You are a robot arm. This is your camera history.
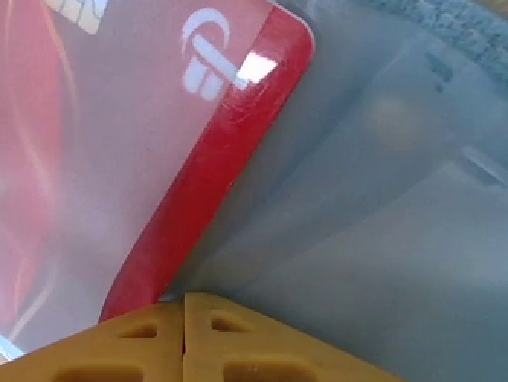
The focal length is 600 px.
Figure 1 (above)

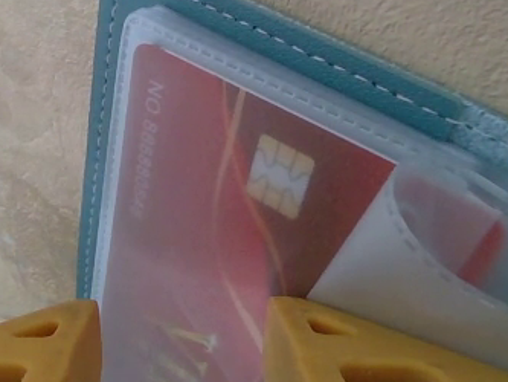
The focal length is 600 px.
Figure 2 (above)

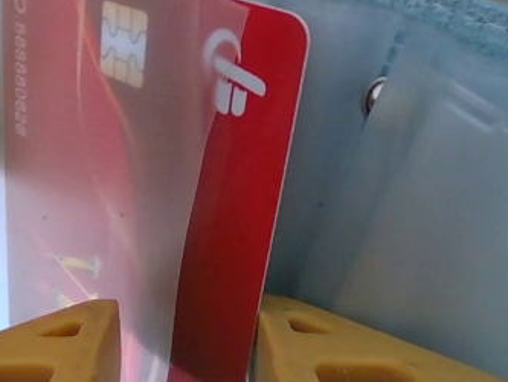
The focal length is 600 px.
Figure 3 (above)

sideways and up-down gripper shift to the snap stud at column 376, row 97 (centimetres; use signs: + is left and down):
(-2, -4)
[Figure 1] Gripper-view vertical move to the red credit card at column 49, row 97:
up
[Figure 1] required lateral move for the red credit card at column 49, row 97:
left
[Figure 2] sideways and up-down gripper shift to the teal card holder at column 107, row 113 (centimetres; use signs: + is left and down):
(1, -2)
